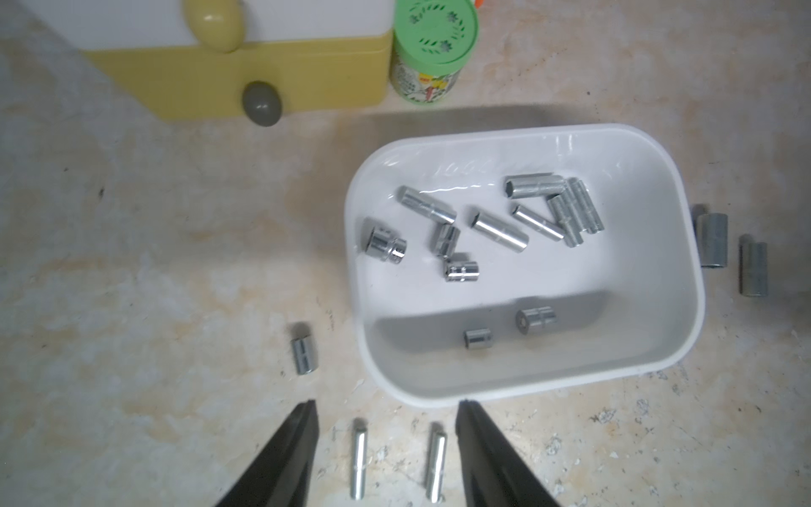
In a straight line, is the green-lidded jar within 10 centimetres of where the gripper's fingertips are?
No.
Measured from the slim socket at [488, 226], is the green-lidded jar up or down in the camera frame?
Up.
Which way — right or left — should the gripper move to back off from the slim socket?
Left.
